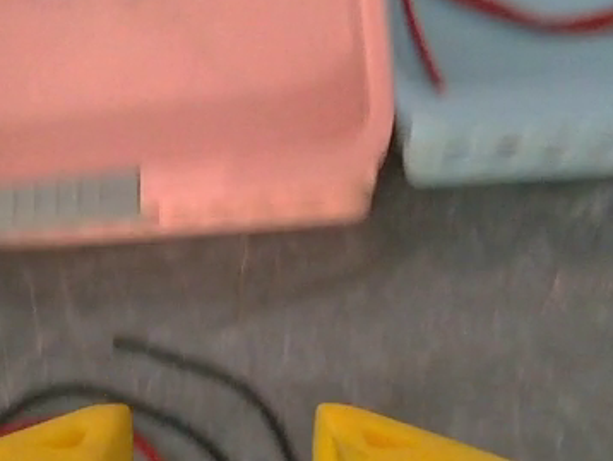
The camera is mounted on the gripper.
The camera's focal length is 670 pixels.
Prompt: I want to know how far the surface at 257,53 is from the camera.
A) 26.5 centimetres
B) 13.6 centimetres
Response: A) 26.5 centimetres

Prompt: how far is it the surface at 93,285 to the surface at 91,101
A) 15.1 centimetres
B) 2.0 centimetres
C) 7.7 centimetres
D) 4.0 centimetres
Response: C) 7.7 centimetres

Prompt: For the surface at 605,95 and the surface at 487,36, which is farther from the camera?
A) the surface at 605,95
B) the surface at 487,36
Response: B) the surface at 487,36

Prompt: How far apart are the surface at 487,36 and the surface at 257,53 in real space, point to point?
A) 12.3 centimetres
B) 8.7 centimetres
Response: B) 8.7 centimetres

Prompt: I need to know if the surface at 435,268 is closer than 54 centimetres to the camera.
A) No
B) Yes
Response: B) Yes

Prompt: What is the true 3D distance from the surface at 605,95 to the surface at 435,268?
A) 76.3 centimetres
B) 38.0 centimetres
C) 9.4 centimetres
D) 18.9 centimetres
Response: C) 9.4 centimetres

